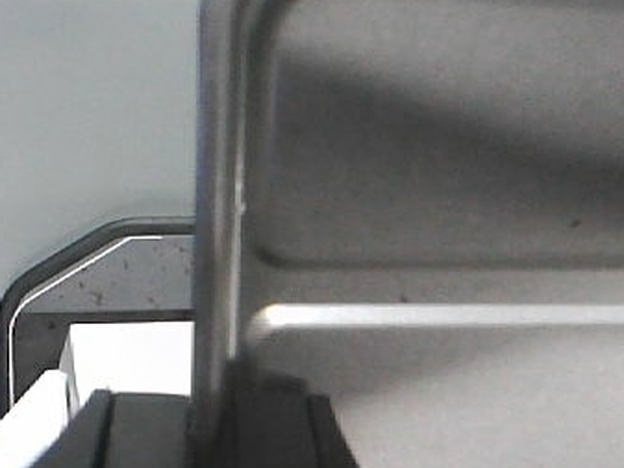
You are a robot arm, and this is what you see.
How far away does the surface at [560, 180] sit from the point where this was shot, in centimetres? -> 16.6 centimetres
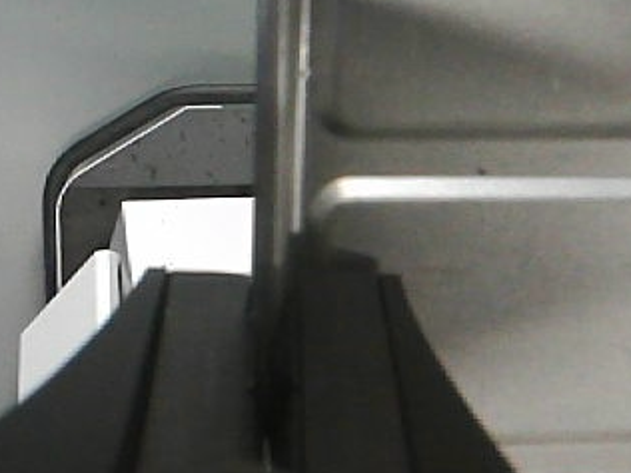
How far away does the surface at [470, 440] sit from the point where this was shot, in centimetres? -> 9.5 centimetres
